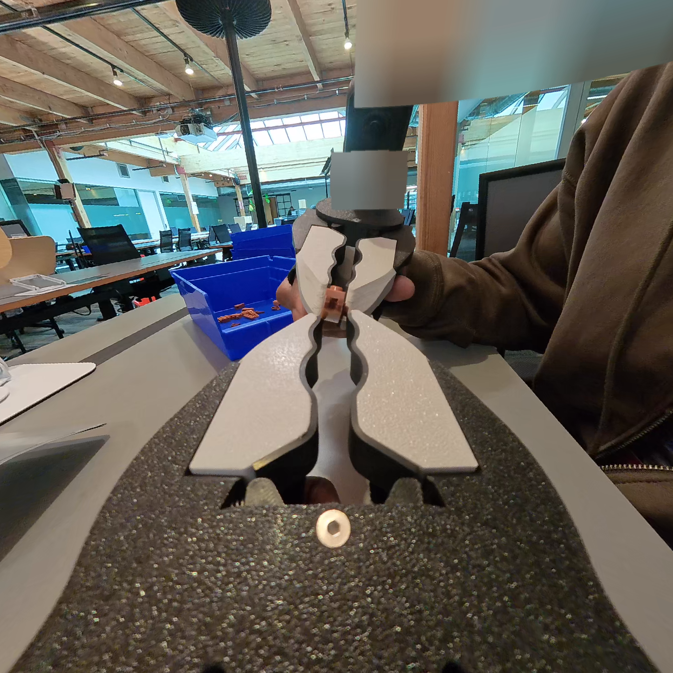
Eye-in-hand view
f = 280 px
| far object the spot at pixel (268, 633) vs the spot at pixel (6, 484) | the spot at pixel (6, 484) |
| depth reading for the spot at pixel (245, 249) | 1085 mm |
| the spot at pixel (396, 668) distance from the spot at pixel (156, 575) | 37 mm |
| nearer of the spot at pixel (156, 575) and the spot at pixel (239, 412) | the spot at pixel (156, 575) |
